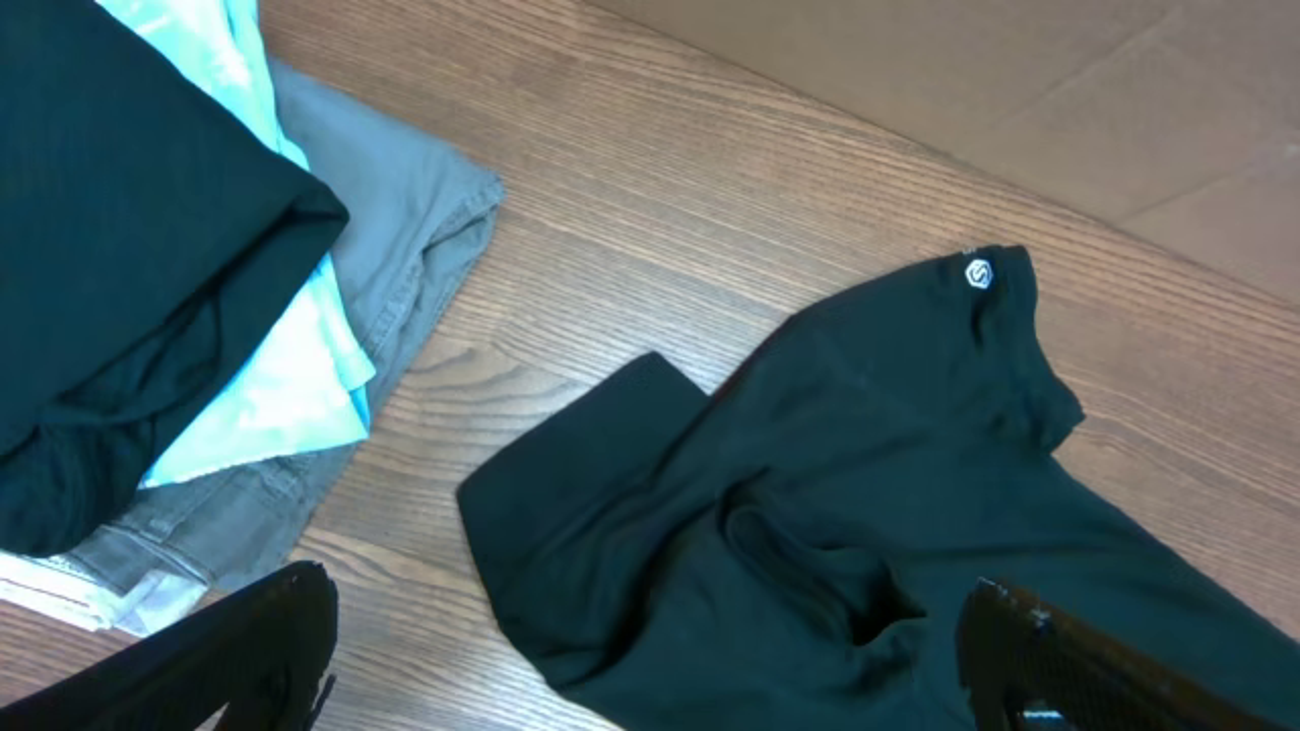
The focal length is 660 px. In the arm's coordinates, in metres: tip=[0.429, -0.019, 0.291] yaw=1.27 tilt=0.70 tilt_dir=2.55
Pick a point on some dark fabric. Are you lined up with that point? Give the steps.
Dark fabric: pixel (738, 541)
Spot straight below the gripper: (527, 530)
Offset right in the image ≈ 0.122 m
Offset up in the image ≈ -0.005 m
Image right, in the arm's axes = (cos(yaw), sin(yaw)) = (cos(1.27), sin(1.27)) = (0.296, 0.955)
Image up, in the arm's axes = (-sin(yaw), cos(yaw)) = (-0.955, 0.296)
Move = offset right × image right + offset up × image up = 0.122 × (0.296, 0.955) + (-0.005) × (-0.955, 0.296) = (0.041, 0.115) m
Goal = tip + move = (0.429, -0.019) + (0.041, 0.115) = (0.470, 0.096) m
Length of the move = √(0.041² + 0.115²) = 0.122 m
Lined up (within 0.02 m)? 0.122 ≥ 0.02, so no
